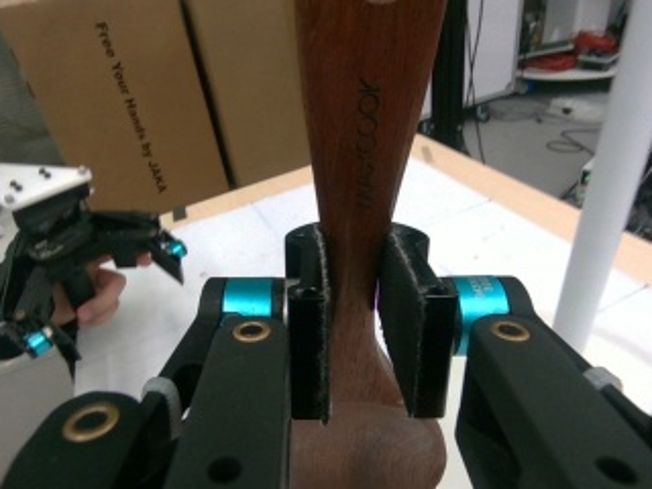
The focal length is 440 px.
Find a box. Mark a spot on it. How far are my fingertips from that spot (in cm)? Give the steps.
Where the fingertips would meet: at (342, 269), depth ≈ 11.2 cm
Box: at (102, 49), depth ≈ 155.8 cm
Ahead = object depth - fingertip depth = 155.8 - 11.2 = 144.6 cm
Right of the fingertips ≈ -73.1 cm
Down from the fingertips ≈ -69.3 cm
Total distance = sqrt(ahead^2 + right^2 + down^2) = sqrt(144.6^2 + (-73.1)^2 + (-69.3)^2) = 176.2 cm
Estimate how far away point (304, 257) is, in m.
0.088
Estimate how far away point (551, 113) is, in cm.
220.8
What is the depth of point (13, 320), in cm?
30.1
